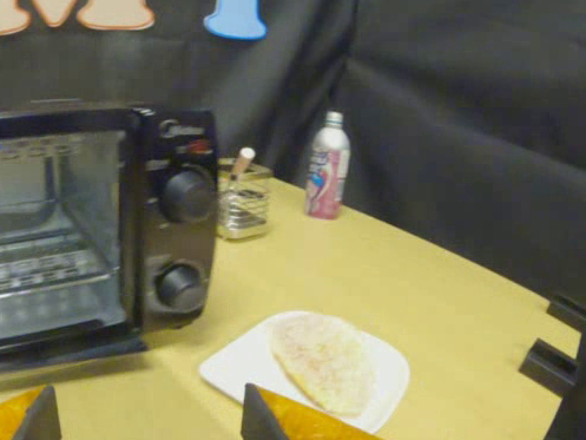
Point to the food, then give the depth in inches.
(x=323, y=362), 11.4 inches
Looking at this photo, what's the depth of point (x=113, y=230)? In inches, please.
about 9.0 inches
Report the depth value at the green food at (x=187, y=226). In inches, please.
not visible
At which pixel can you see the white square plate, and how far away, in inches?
(x=243, y=366), 10.7 inches
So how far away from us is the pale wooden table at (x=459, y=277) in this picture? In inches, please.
about 19.6 inches
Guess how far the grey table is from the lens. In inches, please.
can't see any grey table
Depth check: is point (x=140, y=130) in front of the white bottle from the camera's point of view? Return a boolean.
true
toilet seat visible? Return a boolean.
false
